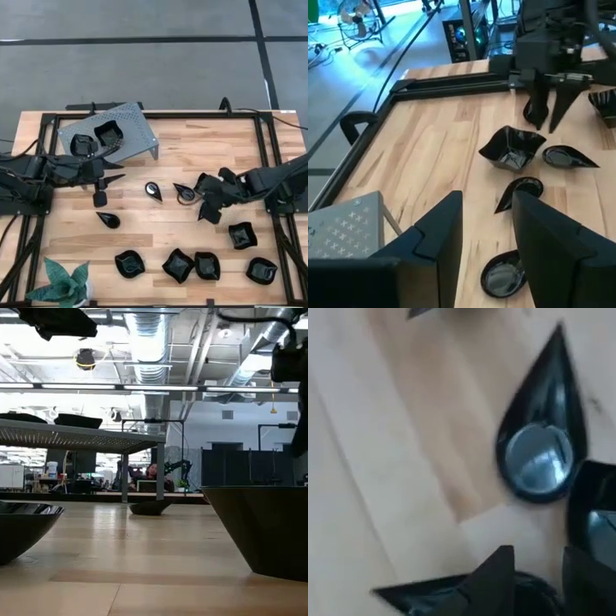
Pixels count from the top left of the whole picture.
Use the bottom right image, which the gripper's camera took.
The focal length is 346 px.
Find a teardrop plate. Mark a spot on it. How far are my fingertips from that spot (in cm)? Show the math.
Where the fingertips would meet: pixel (539, 560), depth ≈ 10.9 cm
Teardrop plate: pixel (536, 434), depth ≈ 18.7 cm
Ahead = object depth - fingertip depth = 18.7 - 10.9 = 7.8 cm
Right of the fingertips ≈ 0.6 cm
Down from the fingertips ≈ -5.5 cm
Distance = sqrt(ahead^2 + right^2 + down^2) = sqrt(7.8^2 + 0.6^2 + (-5.5)^2) = 9.6 cm
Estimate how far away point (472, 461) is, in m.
0.198
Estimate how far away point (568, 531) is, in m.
0.179
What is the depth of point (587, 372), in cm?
20.6
